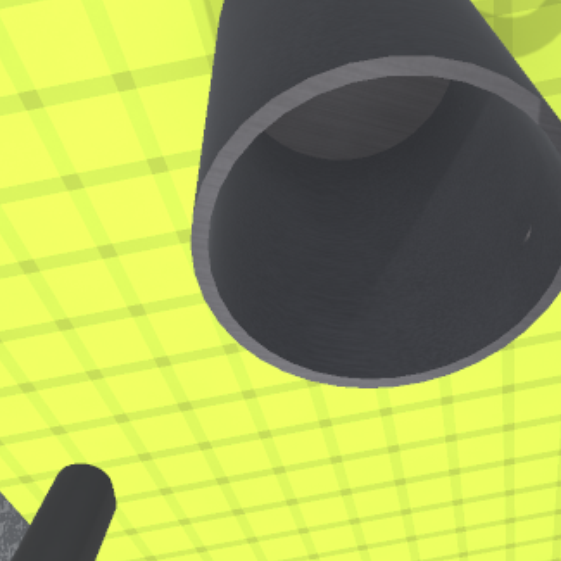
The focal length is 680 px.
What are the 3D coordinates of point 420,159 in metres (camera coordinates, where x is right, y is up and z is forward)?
(0.042, 0.037, 0.204)

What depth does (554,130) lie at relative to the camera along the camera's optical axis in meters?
0.110

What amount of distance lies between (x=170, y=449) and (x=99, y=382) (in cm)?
5.2

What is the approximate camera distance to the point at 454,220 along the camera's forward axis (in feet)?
0.571

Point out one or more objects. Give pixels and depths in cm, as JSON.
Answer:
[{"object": "mug", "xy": [384, 171], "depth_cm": 21.1}]

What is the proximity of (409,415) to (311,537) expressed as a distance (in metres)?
0.109

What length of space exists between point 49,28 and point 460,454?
0.254m

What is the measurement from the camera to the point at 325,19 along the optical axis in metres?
0.121

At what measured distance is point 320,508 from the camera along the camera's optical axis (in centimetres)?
35.3

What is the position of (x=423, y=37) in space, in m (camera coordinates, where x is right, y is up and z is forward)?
(0.023, 0.039, 0.109)

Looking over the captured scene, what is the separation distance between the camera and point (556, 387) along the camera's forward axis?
0.985 feet

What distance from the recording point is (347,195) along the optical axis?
8.07 inches

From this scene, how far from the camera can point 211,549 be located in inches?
14.70

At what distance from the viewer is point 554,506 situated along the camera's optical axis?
36.2 centimetres
